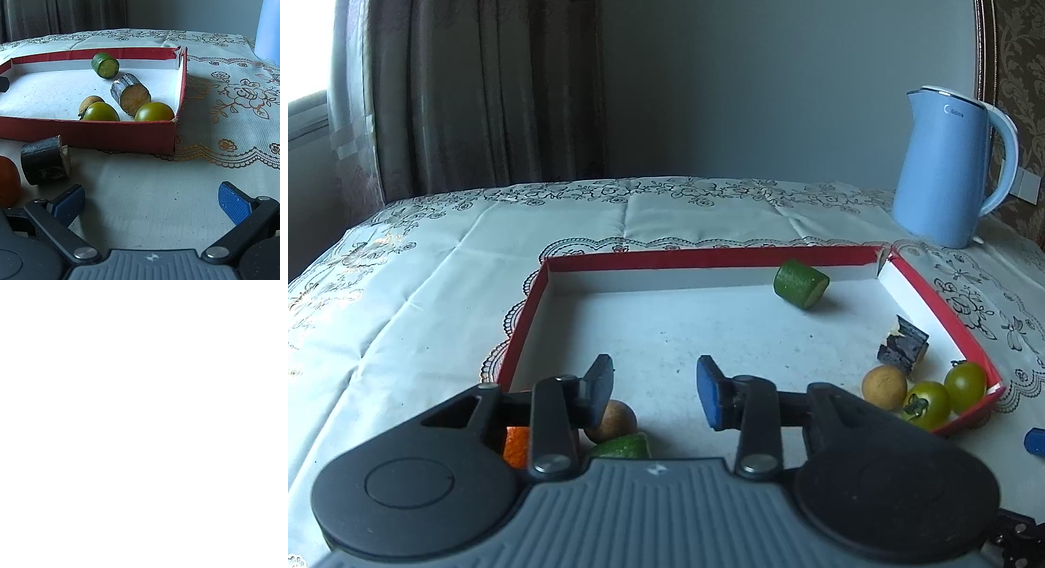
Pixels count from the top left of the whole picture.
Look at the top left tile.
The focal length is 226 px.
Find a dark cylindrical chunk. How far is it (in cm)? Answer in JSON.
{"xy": [44, 161], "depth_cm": 15.1}
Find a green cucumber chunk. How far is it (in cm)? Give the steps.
Position in the image: (105, 65)
Opposite edges: (98, 75), (111, 56)
Span in the image = √((111 − 98)² + (75 − 56)²) = 23 px
Actual span ≈ 3.2 cm
Depth = focal length × actual span / span in the image = 226 × 3.2 / 23 = 31.4 cm
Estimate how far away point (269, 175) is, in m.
0.168
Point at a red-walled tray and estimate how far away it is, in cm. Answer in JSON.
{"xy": [58, 130], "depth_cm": 18.1}
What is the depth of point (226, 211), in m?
0.129
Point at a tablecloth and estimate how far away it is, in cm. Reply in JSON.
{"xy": [244, 113], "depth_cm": 24.4}
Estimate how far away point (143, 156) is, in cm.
19.1
